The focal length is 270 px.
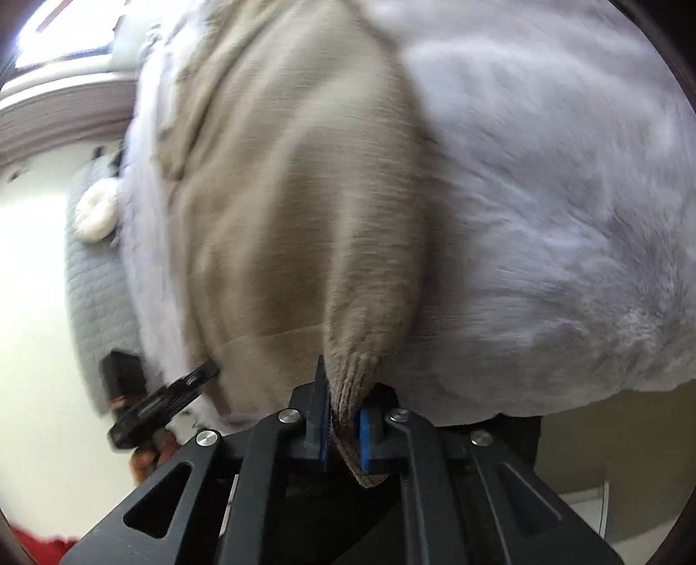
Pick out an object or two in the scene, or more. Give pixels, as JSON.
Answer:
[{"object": "round white cushion", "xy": [98, 213]}]

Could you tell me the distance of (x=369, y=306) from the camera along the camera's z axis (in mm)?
101

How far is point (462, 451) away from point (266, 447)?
5.6 cm

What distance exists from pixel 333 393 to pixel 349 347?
1.8cm

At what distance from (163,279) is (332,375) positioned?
0.561 metres

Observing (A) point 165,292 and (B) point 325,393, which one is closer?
(B) point 325,393

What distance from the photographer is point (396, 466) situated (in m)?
0.067

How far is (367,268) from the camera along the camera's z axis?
0.103m

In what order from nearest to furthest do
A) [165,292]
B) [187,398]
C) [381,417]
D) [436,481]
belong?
[436,481], [381,417], [187,398], [165,292]

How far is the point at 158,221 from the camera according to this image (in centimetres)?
45.7

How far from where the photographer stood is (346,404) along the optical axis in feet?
0.303

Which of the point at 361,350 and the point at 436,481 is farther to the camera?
the point at 361,350

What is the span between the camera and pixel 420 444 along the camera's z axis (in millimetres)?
65

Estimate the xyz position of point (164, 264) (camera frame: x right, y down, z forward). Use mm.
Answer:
(-368, -72, 466)

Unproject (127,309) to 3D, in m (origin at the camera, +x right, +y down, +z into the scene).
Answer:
(-1.140, 0.054, 1.090)

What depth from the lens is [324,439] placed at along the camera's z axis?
0.243ft

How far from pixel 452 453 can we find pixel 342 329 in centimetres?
5.9

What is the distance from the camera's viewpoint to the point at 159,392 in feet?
0.717
